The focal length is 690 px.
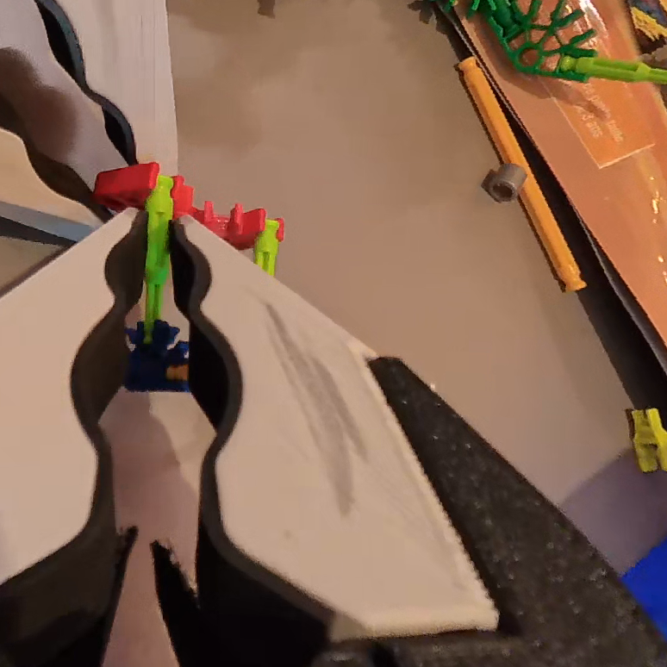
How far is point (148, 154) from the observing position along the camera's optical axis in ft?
0.493

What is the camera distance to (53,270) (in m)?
0.106

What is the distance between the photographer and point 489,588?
0.074 meters

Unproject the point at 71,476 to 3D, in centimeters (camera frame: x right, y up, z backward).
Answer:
(-3.0, -1.6, -7.3)

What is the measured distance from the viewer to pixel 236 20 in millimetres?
212

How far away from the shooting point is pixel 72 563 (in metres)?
0.066

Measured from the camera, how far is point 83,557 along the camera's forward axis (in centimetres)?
6.7

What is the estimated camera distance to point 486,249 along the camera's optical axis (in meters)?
0.244

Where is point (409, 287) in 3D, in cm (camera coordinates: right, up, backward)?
(2.0, 1.4, -22.4)

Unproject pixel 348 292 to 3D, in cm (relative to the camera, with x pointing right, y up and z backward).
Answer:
(0.1, 1.2, -21.2)

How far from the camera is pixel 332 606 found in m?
0.068

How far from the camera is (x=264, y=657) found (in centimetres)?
7.7
